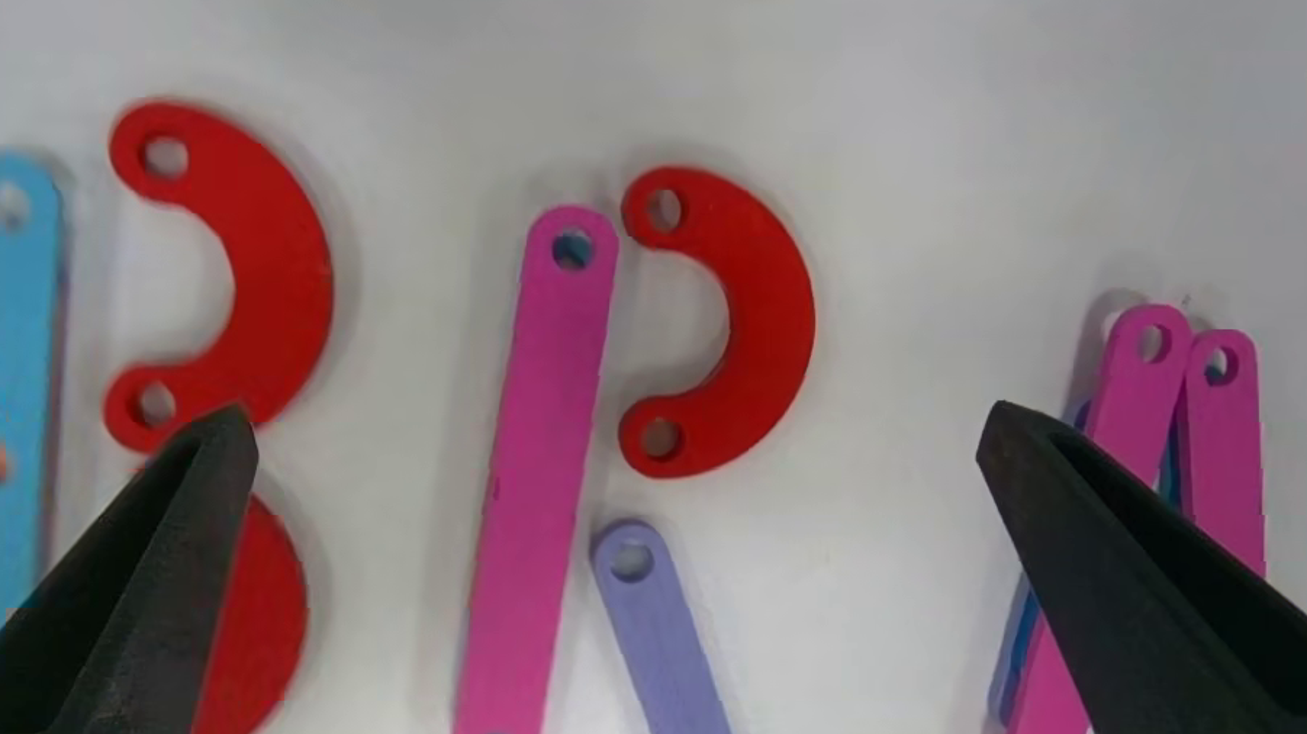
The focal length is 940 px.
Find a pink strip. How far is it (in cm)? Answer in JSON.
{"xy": [572, 245], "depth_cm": 20.4}
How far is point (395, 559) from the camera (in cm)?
21.3
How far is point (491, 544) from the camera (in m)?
0.206
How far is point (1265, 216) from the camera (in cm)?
23.3
